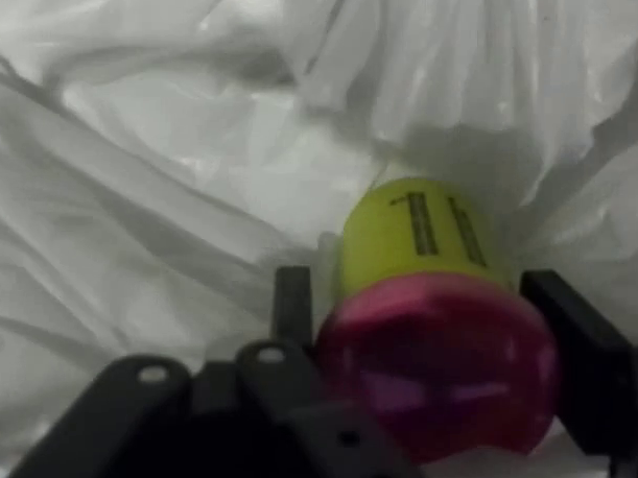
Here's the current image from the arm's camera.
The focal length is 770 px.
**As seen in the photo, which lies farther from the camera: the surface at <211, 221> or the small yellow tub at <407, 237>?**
the surface at <211, 221>

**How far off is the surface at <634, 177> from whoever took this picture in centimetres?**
approx. 18.2cm

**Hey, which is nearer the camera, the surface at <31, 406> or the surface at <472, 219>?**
the surface at <472, 219>

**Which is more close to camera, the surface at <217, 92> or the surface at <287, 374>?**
the surface at <287, 374>

